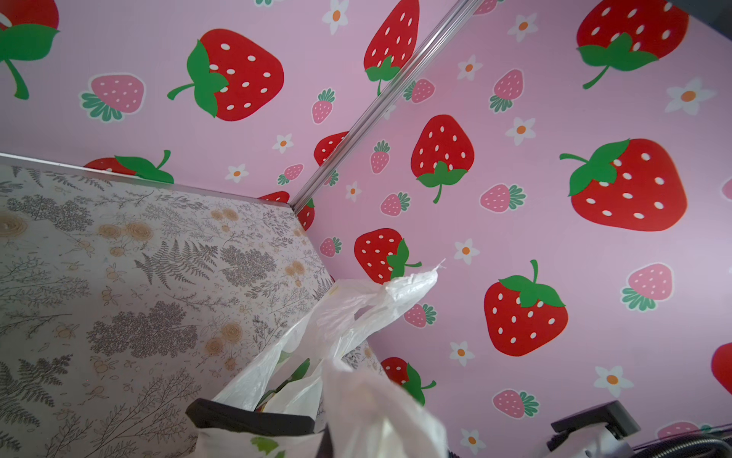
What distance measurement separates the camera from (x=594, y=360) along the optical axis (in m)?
0.558

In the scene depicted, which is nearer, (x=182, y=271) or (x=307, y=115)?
(x=182, y=271)

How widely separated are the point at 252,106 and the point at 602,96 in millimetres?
760

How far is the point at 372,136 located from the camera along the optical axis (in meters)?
0.819

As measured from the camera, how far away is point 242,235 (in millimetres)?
646

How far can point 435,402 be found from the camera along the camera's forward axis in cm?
72.1

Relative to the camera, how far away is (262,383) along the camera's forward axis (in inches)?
6.42

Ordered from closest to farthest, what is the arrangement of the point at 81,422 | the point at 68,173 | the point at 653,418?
the point at 81,422, the point at 68,173, the point at 653,418

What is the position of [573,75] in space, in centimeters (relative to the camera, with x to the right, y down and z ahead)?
(48.5, -34.1, 56.8)

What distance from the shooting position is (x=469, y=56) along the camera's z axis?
67.7cm

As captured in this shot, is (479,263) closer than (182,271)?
No

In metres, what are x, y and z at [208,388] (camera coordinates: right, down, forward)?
(-0.226, 0.213, 0.395)

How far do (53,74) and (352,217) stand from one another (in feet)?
2.174

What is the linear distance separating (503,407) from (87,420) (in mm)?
791

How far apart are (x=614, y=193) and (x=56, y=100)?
3.327ft

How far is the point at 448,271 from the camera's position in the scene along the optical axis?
703 millimetres

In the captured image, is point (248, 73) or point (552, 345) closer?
point (248, 73)

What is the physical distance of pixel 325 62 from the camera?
1.955ft

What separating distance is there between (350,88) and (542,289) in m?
0.677

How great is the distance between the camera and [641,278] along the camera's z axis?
0.520 m

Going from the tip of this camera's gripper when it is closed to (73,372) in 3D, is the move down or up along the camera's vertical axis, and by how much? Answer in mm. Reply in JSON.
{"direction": "down", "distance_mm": 95}

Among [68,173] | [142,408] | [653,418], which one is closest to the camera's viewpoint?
[142,408]

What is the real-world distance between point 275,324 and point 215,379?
6.22 inches

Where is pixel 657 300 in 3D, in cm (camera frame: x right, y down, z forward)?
(60.4, 11.2, 51.0)

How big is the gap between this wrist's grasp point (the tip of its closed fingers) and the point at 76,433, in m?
0.385

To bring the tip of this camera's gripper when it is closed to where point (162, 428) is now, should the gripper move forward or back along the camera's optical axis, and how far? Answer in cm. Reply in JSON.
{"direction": "forward", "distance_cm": 23.7}

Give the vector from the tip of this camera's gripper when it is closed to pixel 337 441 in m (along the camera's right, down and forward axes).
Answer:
(-0.004, 0.001, -0.024)
